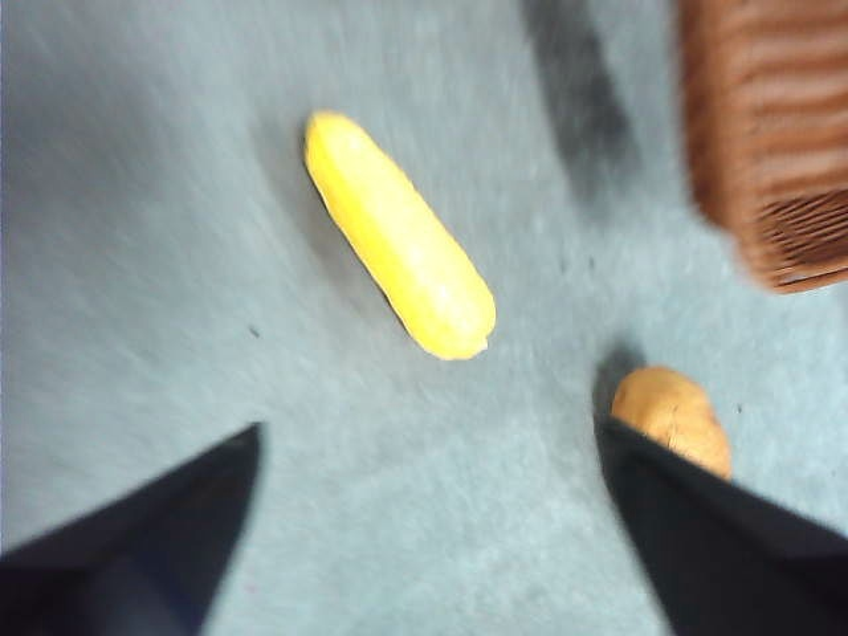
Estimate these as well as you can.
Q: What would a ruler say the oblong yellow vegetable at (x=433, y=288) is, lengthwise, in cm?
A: 13.8 centimetres
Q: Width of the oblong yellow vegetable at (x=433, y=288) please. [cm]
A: 4.3 centimetres
